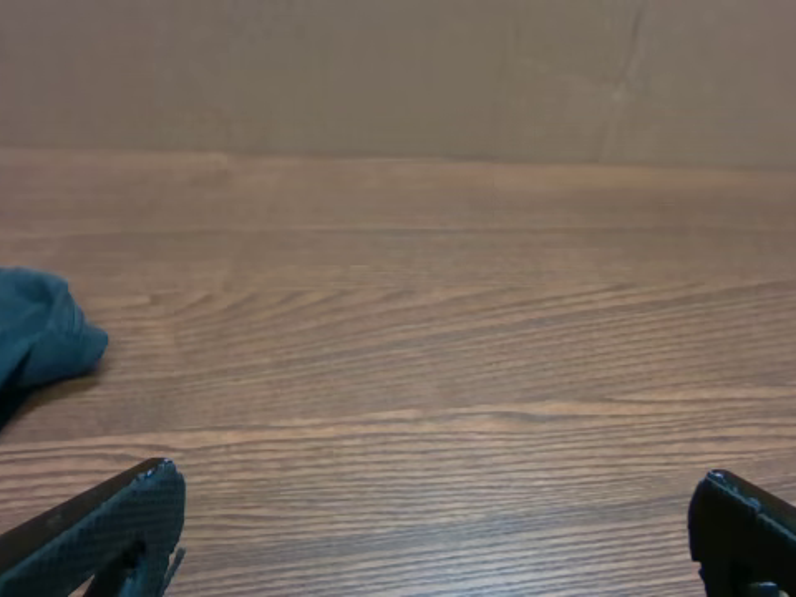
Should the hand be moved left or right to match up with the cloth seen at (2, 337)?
Left.
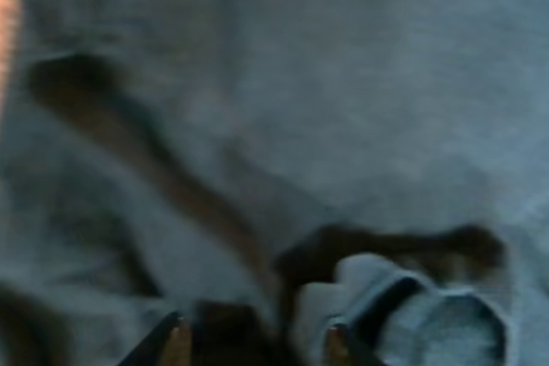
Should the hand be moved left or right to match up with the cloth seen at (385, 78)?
Right.
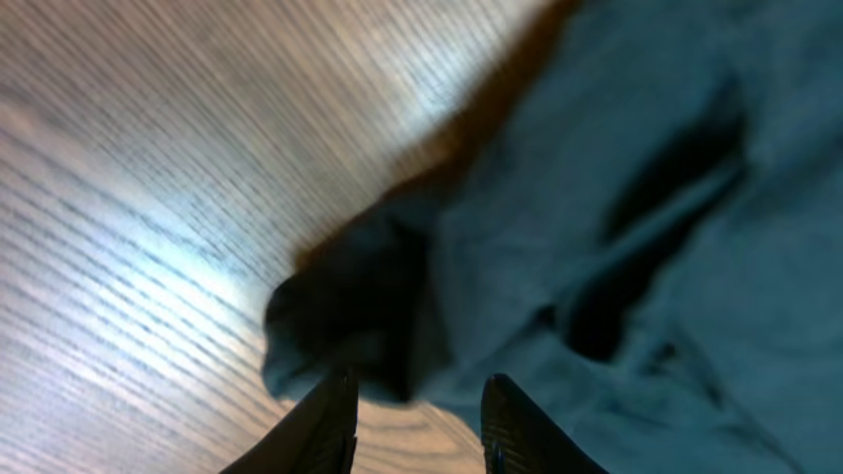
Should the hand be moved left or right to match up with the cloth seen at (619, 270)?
Right.
